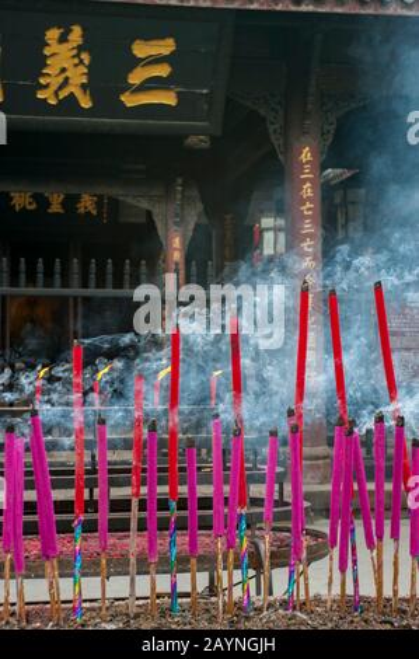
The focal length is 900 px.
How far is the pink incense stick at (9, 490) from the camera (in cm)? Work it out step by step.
Edge pixels: (9, 426), (7, 552)
True size ≈ 37.2 cm
Size in pixels = √((9 - 7)² + (552 - 426)²) = 126 px
Depth = focal length × true size / size in pixels = 900 × 37.2 / 126 = 265.7 cm
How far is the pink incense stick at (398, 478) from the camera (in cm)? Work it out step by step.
Edge pixels: (400, 416), (395, 540)
True size ≈ 38.9 cm
Size in pixels = √((400 - 395)² + (540 - 416)²) = 124 px
Depth = focal length × true size / size in pixels = 900 × 38.9 / 124 = 282.3 cm
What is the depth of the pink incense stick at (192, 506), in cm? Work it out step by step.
Edge pixels: (191, 441), (194, 557)
True size ≈ 35.5 cm
Size in pixels = √((194 - 191)² + (557 - 441)²) = 116 px
Depth = focal length × true size / size in pixels = 900 × 35.5 / 116 = 275.4 cm
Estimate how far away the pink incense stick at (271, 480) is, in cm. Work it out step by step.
Edge pixels: (274, 430), (267, 528)
True size ≈ 30.7 cm
Size in pixels = √((274 - 267)² + (528 - 430)²) = 98 px
Depth = focal length × true size / size in pixels = 900 × 30.7 / 98 = 281.9 cm
